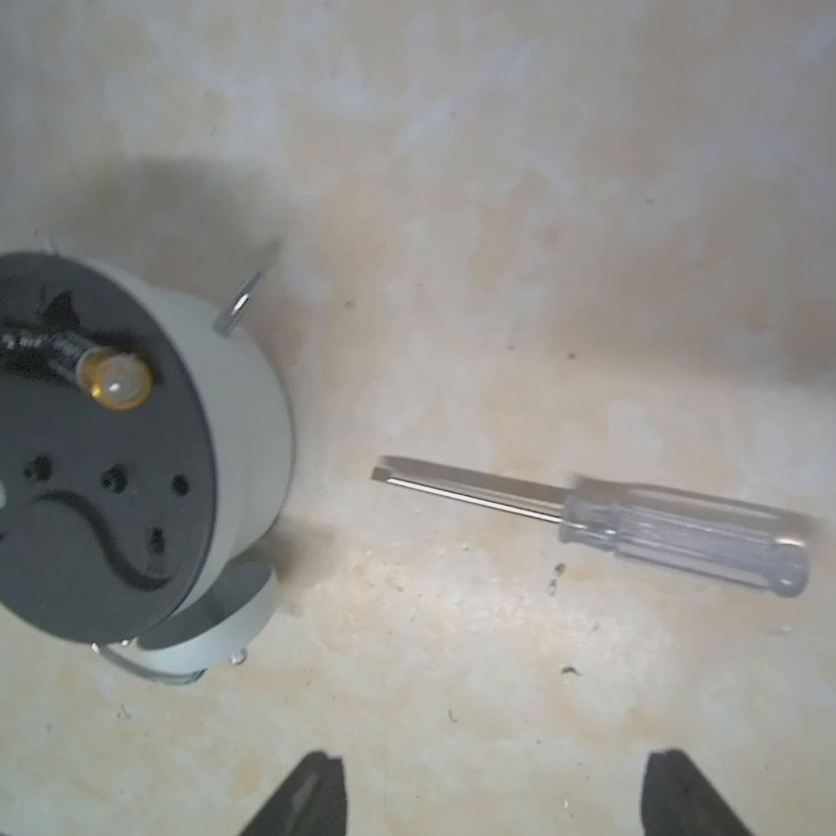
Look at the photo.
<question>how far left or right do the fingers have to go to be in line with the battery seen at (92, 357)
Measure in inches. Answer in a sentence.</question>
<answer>Taken left-right from the claw, the battery seen at (92, 357) is located 4.5 in left.</answer>
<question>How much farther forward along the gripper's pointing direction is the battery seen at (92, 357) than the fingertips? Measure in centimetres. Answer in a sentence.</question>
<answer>Looking down the gripper's axis, the fingertips are behind the battery seen at (92, 357) by 8.7 cm.</answer>
